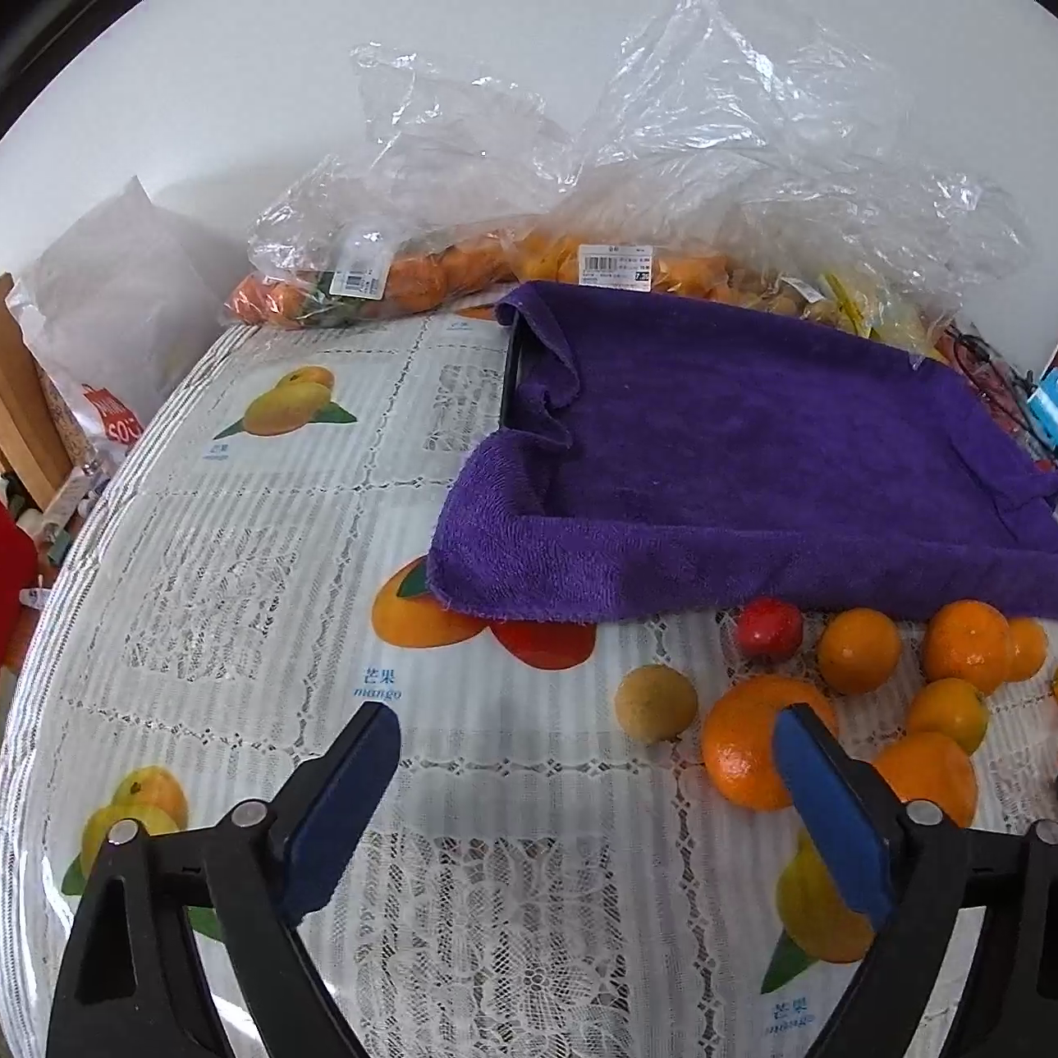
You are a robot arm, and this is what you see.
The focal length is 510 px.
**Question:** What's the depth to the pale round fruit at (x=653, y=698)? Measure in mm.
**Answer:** 147 mm from the camera.

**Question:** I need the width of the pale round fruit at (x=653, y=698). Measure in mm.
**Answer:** I'd estimate 26 mm.

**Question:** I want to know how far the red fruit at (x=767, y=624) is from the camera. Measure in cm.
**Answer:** About 16.5 cm from the camera.

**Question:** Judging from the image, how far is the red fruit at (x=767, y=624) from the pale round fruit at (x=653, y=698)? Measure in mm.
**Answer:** Around 50 mm, point to point.

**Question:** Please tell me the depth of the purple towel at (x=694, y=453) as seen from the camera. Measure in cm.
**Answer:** It's 23.6 cm away.

